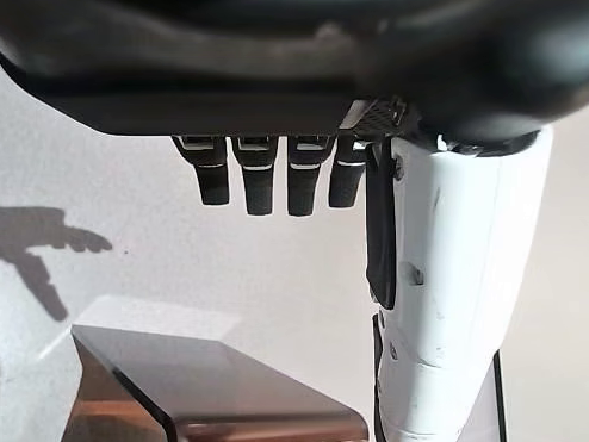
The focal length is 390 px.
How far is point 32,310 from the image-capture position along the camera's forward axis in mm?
503

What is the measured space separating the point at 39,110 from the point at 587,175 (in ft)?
5.317

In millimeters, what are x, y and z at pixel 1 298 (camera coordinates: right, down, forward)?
(-375, 99, 483)

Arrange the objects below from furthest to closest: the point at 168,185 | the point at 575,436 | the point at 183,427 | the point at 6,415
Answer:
the point at 575,436 > the point at 168,185 > the point at 6,415 > the point at 183,427

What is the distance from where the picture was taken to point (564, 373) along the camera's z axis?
139.8 cm

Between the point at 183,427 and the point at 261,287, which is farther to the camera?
the point at 261,287

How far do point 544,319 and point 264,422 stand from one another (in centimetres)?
147.2

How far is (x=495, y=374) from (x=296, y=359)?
1.094 m

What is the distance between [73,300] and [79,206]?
138mm

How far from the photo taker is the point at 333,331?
926 millimetres

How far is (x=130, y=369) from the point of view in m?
0.377

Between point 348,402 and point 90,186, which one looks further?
point 348,402

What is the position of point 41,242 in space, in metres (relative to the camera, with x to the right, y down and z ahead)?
(-0.349, 0.030, 0.524)

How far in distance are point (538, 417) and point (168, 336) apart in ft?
4.861

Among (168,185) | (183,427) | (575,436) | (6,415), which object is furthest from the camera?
(575,436)

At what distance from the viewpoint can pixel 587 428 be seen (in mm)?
1347

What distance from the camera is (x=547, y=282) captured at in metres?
1.449

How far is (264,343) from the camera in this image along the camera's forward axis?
775 mm

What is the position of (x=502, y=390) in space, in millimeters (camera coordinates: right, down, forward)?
(811, 664, 1515)

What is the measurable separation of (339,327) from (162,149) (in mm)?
577

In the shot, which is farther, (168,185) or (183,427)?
(168,185)

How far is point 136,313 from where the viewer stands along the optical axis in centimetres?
60.0

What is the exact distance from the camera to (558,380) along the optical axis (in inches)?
55.37
